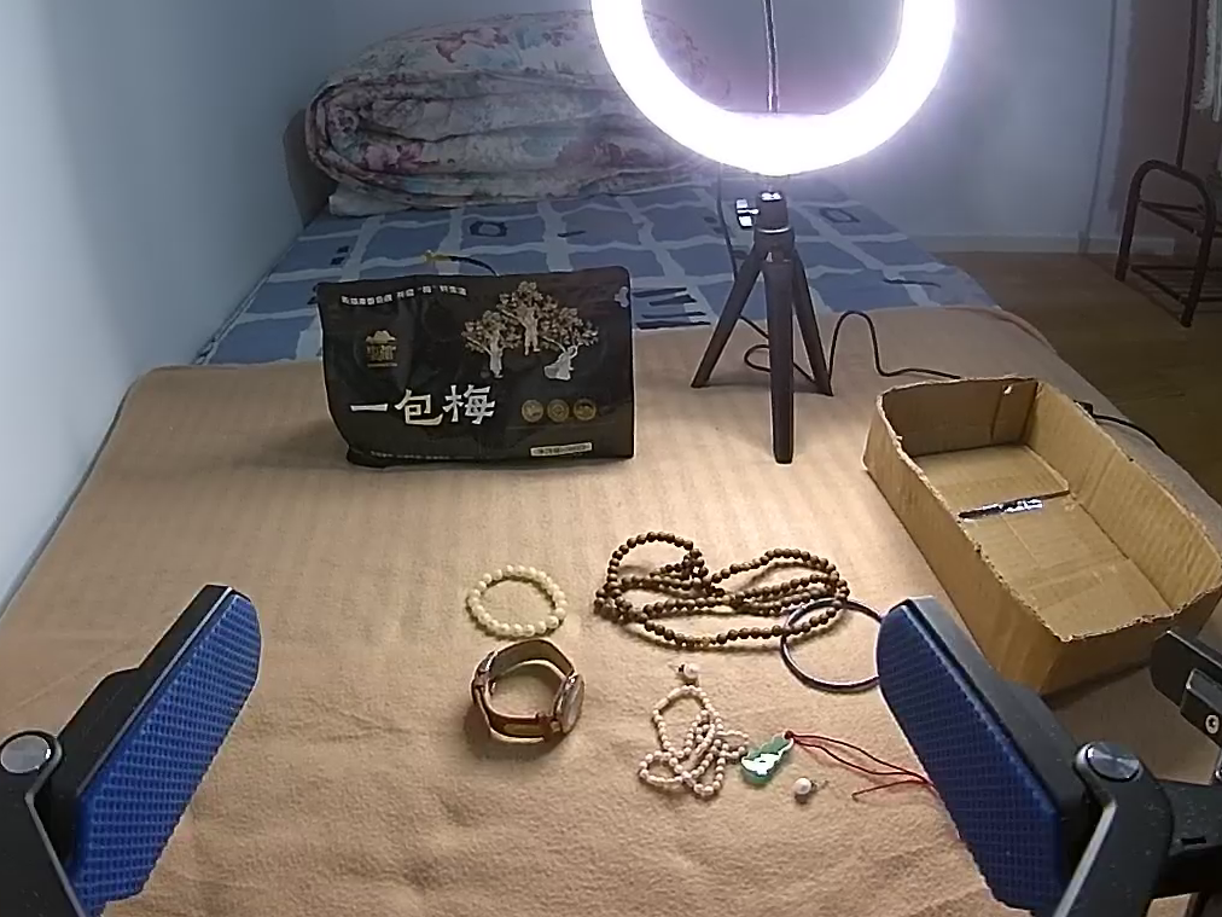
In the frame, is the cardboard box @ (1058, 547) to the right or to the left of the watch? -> right
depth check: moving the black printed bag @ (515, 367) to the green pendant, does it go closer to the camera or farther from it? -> closer
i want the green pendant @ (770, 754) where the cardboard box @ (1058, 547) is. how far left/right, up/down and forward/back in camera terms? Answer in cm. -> right 24.1 centimetres, then up 7.1 centimetres, then forward 9.7 centimetres
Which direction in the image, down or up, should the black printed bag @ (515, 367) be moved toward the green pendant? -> down
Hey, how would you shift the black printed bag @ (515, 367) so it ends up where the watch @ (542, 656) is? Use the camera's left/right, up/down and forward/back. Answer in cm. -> right 2.4 centimetres, then down 16.3 centimetres, then back 15.7 centimetres
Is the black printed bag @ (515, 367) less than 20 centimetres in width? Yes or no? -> yes
